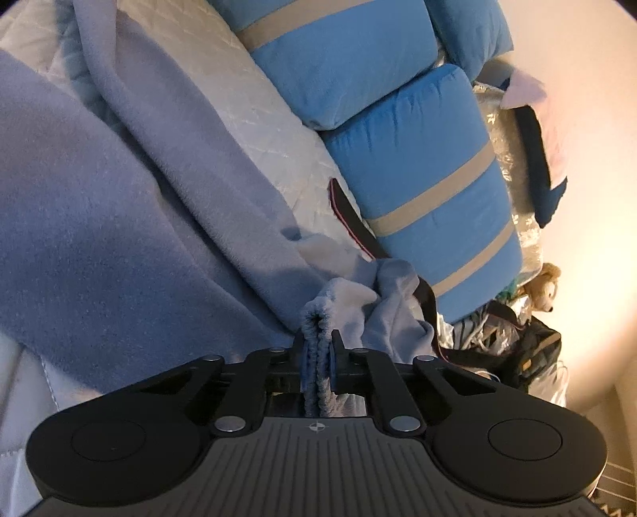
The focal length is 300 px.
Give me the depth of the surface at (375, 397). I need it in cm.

7.3 cm

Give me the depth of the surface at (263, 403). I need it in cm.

7.0 cm

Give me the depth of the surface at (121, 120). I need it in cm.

10.2 cm

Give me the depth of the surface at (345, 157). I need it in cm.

47.1 cm

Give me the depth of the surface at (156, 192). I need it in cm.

11.1 cm

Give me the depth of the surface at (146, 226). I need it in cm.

10.0 cm

